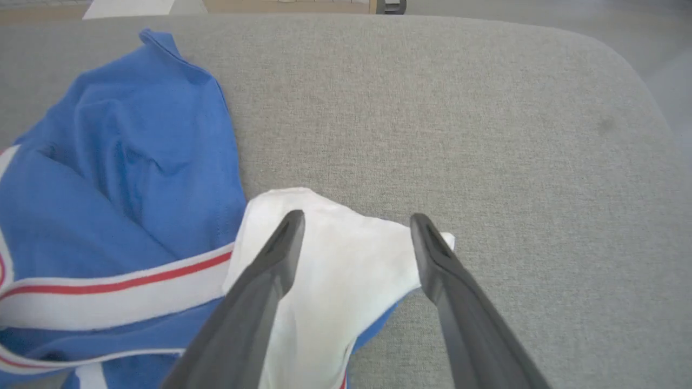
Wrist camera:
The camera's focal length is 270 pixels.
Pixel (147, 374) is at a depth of 5 inches.
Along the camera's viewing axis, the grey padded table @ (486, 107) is 9 inches out.
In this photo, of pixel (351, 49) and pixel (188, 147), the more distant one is pixel (351, 49).
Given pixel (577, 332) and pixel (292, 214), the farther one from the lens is pixel (577, 332).
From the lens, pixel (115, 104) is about 8 inches away.
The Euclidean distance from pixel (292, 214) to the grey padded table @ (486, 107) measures 8 inches.
